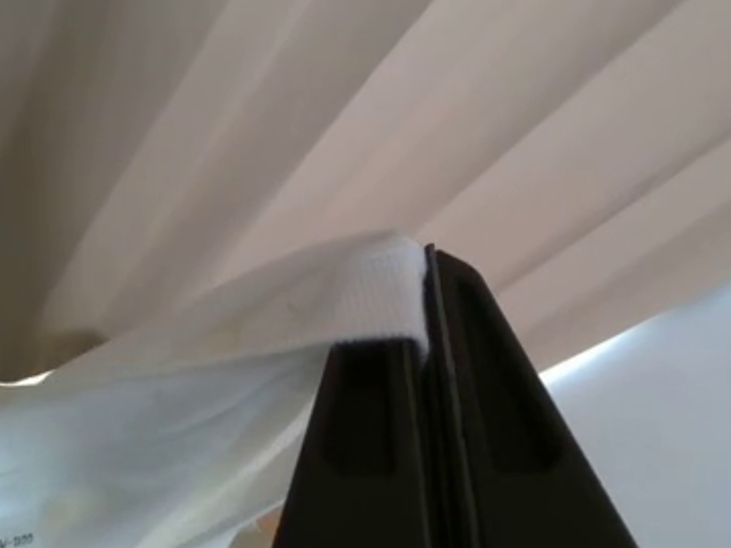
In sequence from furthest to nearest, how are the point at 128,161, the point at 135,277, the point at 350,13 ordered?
the point at 135,277
the point at 128,161
the point at 350,13

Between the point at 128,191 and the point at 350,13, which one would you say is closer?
the point at 350,13

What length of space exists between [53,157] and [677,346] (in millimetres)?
888

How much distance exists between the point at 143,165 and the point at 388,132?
28.8 cm

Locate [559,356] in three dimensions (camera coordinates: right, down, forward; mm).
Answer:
(327, 141, 1119)

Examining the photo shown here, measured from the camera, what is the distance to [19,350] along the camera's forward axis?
43.65 inches

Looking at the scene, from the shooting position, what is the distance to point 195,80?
67.7cm

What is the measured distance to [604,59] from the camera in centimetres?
65.3

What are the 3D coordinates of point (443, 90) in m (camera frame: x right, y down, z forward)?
(0.079, -0.187, 0.684)

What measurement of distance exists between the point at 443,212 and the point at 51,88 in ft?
1.56

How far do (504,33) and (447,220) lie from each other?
0.907 ft

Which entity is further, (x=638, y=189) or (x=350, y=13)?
(x=638, y=189)

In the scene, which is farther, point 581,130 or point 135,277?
point 135,277

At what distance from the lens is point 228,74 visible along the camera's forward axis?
682 mm

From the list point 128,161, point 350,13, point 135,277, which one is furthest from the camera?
point 135,277

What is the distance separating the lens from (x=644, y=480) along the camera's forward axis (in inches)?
37.60

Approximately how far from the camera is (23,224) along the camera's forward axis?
2.953 ft

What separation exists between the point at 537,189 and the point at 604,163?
0.268 feet

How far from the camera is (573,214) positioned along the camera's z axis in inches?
33.31

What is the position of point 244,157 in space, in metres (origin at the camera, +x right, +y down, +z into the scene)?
(-0.142, -0.135, 0.779)

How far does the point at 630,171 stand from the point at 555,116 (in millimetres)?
136

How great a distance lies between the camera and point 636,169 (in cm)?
77.9

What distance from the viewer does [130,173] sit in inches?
30.55
